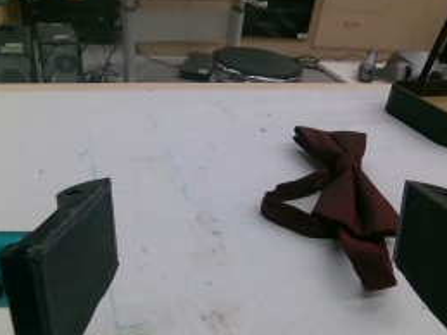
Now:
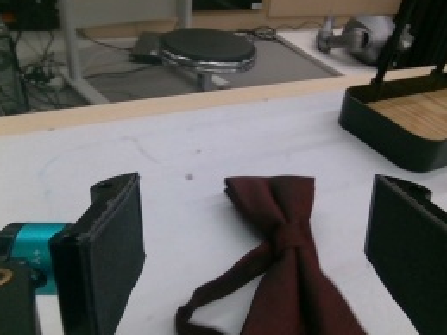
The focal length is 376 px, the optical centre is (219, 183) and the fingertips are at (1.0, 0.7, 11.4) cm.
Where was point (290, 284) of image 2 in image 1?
[349, 187]
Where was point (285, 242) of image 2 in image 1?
[345, 164]
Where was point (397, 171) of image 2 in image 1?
[435, 146]
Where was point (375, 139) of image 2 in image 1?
[416, 121]
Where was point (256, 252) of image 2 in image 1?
[320, 173]
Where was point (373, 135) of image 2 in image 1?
[415, 118]
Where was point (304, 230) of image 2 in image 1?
[358, 163]
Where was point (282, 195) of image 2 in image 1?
[340, 141]
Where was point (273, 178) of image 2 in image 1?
[333, 132]
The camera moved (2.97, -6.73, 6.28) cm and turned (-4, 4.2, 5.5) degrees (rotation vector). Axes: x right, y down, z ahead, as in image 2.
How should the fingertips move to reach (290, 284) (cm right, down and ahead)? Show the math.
Same point in image 1: (349, 187)
Lens distortion: small
Corrected for the turn = (349, 187) rotated by (4, -4.2, -5.5) degrees = (318, 150)
Parallax in y = 150 − 284 = -134 px
Pixels from centre = 150 − 183 = -33 px
Depth = (focal length × move down − pixels from centre × move ahead) ÷ parallax = (376 × (-6.73) − (-33) × 6.28) ÷ (-134) = (-2530.48 − (-207.24)) ÷ (-134) = -2323.24 ÷ (-134) = 17.3 cm
Right of the camera = (x − centre x) × depth ÷ focal length = (290 − 219) × 17.3 ÷ 376 = 3.3 cm
Down from the camera = (y − centre y) × depth ÷ focal length = (284 − 183) × 17.3 ÷ 376 = 4.6 cm
Offset = (right, down, depth) − fingertips = (3.3, 4.6, 17.3) − (1.0, 0.7, 11.4) = (2.3, 3.9, 5.9) cm
Is that point where the fingertips would close? no
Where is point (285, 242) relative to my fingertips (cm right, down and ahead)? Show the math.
Same point in image 1: (345, 164)
Lens distortion: small
Corrected for the turn = (345, 164) rotated by (4, -4.2, -5.5) degrees = (312, 128)
Parallax in y = 128 − 242 = -114 px
Pixels from centre = 128 − 183 = -55 px
Depth = (focal length × move down − pixels from centre × move ahead) ÷ parallax = (376 × (-6.73) − (-55) × 6.28) ÷ (-114) = (-2530.48 − (-345.4)) ÷ (-114) = -2185.08 ÷ (-114) = 19.2 cm
Right of the camera = (x − centre x) × depth ÷ focal length = (285 − 219) × 19.2 ÷ 376 = 3.4 cm
Down from the camera = (y − centre y) × depth ÷ focal length = (242 − 183) × 19.2 ÷ 376 = 3.0 cm
Offset = (right, down, depth) − fingertips = (3.4, 3.0, 19.2) − (1.0, 0.7, 11.4) = (2.4, 2.3, 7.8) cm
Is that point where the fingertips would close? no
